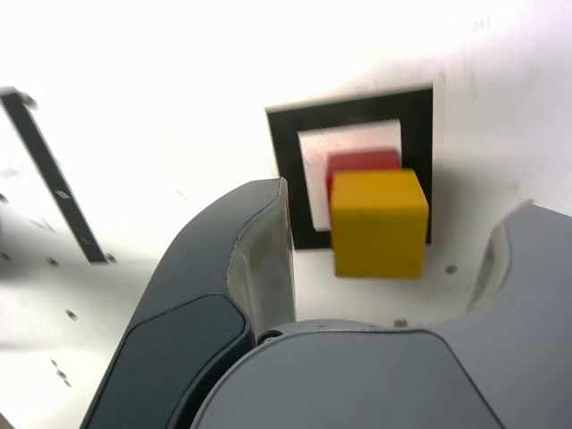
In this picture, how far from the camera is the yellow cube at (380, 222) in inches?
About 6.2 inches.
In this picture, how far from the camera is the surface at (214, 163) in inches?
I'd estimate 9.5 inches.
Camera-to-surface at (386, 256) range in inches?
About 6.6 inches from the camera.
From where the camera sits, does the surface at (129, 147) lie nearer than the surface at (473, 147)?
No
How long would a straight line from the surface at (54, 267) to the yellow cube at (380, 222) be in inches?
12.2 inches or so.
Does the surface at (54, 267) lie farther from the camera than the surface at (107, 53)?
Yes
